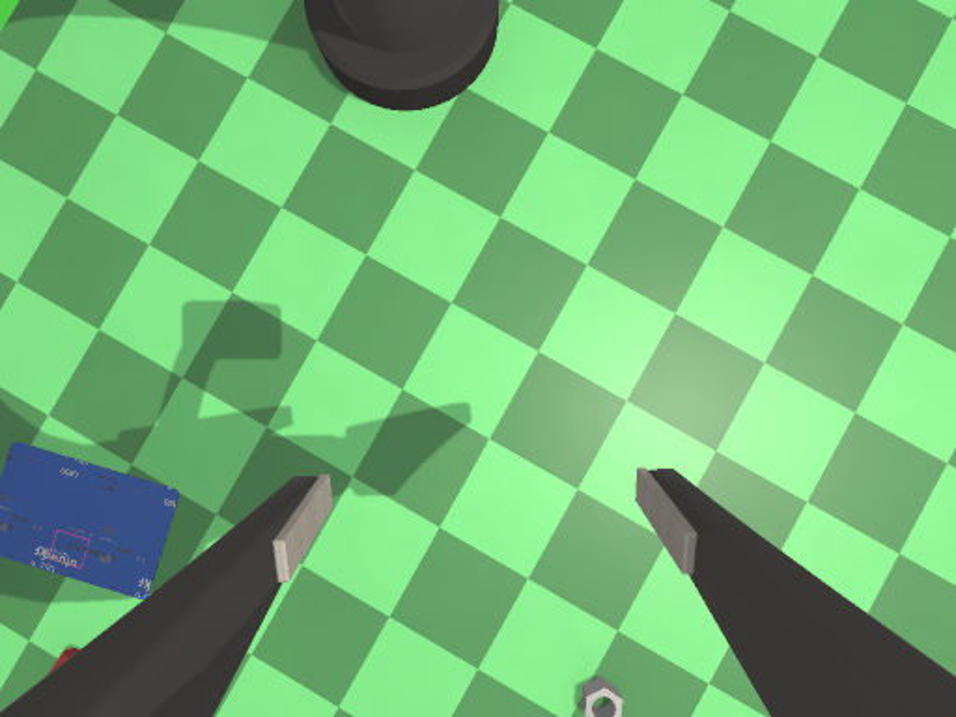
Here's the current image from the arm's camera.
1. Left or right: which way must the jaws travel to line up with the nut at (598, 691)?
right
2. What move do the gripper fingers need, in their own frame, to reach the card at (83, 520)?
left by 19.0 centimeters, down by 7.1 centimeters, forward by 10.4 centimeters
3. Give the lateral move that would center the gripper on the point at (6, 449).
left by 23.0 centimeters
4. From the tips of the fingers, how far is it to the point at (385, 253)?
15.2 centimeters
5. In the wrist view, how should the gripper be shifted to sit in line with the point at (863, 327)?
right by 18.1 centimeters, up by 1.9 centimeters
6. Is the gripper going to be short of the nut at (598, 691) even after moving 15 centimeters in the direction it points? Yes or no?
no
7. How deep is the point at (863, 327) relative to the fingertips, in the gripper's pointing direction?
12.1 centimeters
